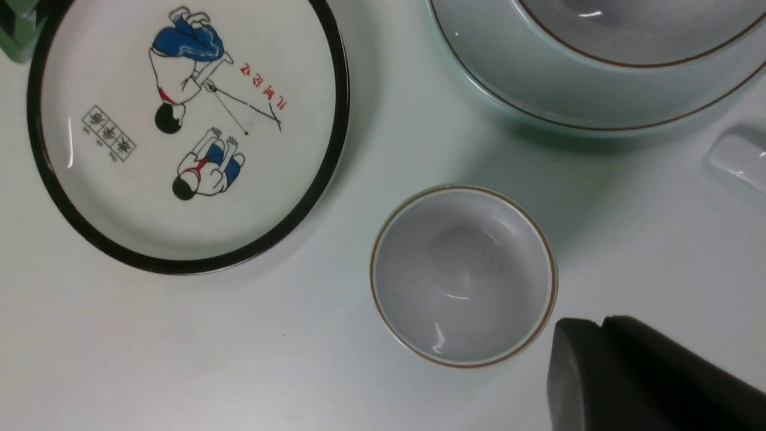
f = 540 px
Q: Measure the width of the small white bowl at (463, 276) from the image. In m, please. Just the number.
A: 0.072
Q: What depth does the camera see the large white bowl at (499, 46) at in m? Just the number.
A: 0.266
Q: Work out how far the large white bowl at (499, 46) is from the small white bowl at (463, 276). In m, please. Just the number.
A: 0.116
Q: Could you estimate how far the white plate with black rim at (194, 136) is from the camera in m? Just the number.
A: 0.305
